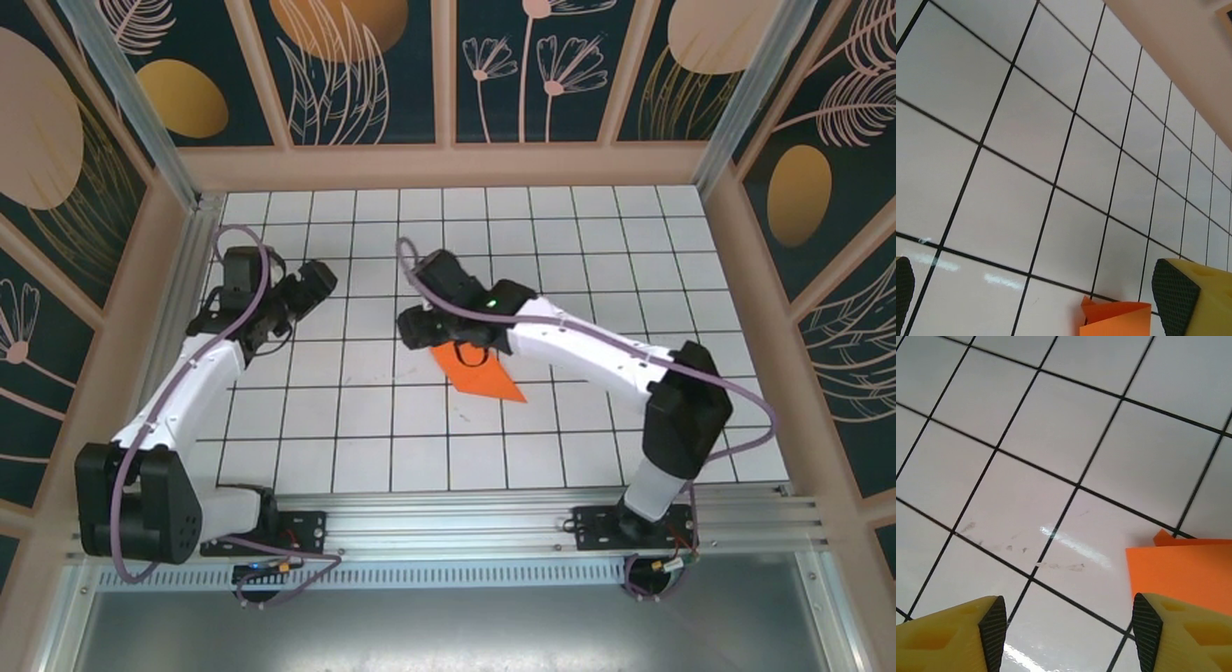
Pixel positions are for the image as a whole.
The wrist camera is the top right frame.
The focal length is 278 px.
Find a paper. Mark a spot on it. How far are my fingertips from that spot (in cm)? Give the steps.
Where the fingertips would meet: at (1033, 270), depth ~ 9.4 cm
Paper: at (1116, 319), depth ~ 30.7 cm
Forward = object depth - fingertip depth = 30.7 - 9.4 = 21.3 cm
Right of the fingertips ~ 9.6 cm
Down from the fingertips ~ 13.3 cm
Total distance = sqrt(forward**2 + right**2 + down**2) = sqrt(21.3**2 + 9.6**2 + 13.3**2) = 26.9 cm
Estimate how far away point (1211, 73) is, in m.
0.497
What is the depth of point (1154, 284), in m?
0.092
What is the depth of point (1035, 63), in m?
0.319
